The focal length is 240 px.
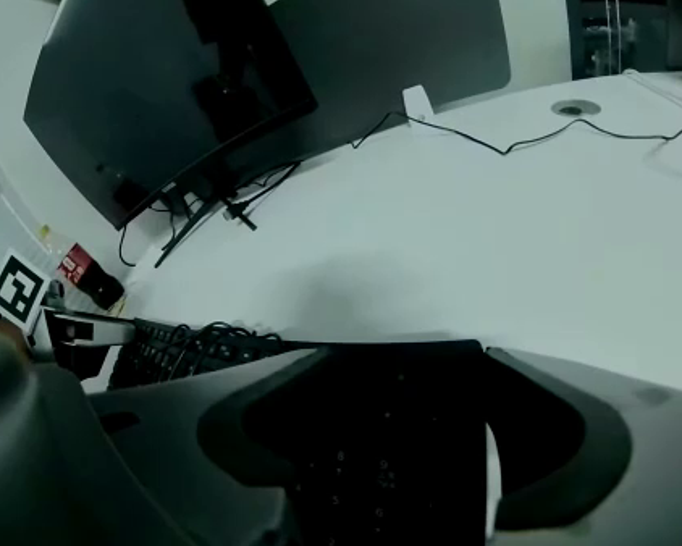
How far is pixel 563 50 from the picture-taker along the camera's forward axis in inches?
10.67

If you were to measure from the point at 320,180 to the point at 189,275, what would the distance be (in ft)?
0.819

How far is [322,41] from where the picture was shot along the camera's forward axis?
0.876 ft

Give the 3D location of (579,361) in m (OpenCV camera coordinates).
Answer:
(0.114, 0.050, 0.085)

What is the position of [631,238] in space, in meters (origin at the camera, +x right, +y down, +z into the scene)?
(0.186, -0.015, 0.089)

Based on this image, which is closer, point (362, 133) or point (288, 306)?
point (288, 306)

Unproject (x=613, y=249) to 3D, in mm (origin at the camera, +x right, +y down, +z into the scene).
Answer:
(169, -8, 95)

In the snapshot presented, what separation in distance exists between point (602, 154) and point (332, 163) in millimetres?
364

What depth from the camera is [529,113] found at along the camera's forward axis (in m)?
0.216

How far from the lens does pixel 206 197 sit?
523 millimetres

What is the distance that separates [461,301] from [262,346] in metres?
0.127

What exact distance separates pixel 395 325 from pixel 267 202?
1.056 ft

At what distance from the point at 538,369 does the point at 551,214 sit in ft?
0.467

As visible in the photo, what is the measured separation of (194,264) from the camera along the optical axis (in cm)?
39.3

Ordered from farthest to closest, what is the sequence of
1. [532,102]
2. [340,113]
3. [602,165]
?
[340,113] > [532,102] > [602,165]

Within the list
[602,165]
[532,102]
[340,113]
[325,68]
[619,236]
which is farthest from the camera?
[340,113]

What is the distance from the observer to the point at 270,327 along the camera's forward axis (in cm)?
21.5

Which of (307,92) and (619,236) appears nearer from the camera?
(619,236)

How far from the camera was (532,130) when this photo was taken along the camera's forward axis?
0.195 metres

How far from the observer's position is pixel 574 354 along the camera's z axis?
8.8 centimetres

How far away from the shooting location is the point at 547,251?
4.87 inches

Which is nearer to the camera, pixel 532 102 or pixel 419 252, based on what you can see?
pixel 419 252

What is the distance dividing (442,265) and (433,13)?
346mm
